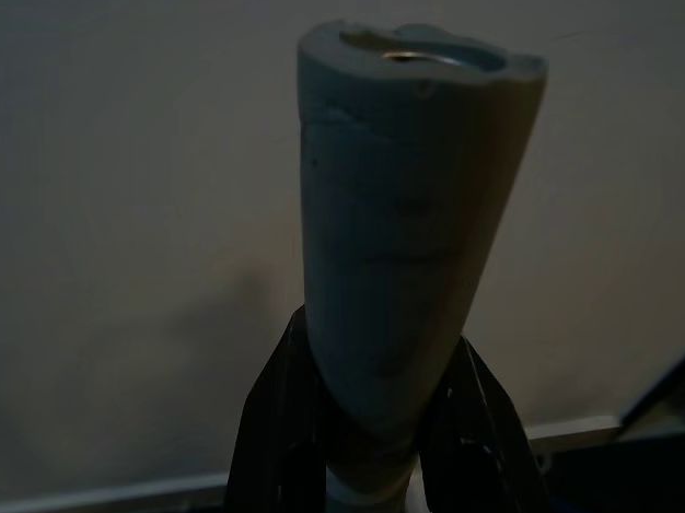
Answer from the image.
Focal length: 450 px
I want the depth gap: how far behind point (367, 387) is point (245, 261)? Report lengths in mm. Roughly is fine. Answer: ~217 millimetres
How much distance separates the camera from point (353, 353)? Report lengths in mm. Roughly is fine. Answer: ~63 millimetres
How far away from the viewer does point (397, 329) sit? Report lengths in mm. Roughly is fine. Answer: ~60 millimetres
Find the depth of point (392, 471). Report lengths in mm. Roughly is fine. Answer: ~83 millimetres
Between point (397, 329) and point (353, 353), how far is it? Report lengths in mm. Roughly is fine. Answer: ~8 millimetres
